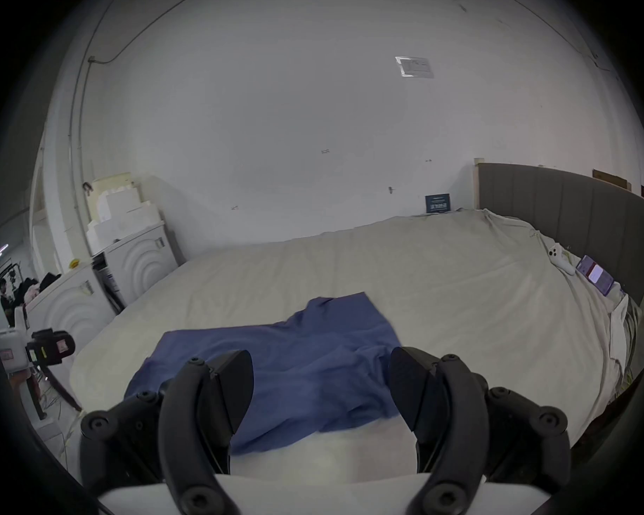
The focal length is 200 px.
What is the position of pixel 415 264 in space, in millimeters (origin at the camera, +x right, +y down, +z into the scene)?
(295, 22, 590)

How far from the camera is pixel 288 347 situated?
385 millimetres

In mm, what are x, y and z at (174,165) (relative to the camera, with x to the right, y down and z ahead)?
(-1080, -675, 1106)

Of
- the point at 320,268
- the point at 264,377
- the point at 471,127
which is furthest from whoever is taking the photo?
the point at 471,127

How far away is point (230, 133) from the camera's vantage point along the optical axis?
102.0cm

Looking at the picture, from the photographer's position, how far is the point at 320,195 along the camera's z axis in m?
1.15

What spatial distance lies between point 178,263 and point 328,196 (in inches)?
53.17

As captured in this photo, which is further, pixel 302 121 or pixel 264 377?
pixel 302 121

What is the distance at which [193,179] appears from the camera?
3.765 ft

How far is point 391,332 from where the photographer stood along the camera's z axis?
14.44 inches

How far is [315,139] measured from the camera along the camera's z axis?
102.5cm

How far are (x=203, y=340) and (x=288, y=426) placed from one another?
1.112 feet

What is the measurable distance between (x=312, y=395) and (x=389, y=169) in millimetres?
1159

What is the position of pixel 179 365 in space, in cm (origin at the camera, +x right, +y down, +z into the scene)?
(-34.5, 25.8, 35.6)

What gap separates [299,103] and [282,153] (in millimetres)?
325

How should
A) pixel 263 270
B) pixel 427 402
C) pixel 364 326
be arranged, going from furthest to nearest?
pixel 263 270 > pixel 364 326 > pixel 427 402

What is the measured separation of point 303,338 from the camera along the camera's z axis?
39.9 cm

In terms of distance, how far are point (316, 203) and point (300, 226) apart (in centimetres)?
17.3

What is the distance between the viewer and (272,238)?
127.4cm

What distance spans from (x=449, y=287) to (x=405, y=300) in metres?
0.13

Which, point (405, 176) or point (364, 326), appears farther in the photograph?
point (405, 176)

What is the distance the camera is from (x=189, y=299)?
2.180ft

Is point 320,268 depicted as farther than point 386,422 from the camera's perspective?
Yes
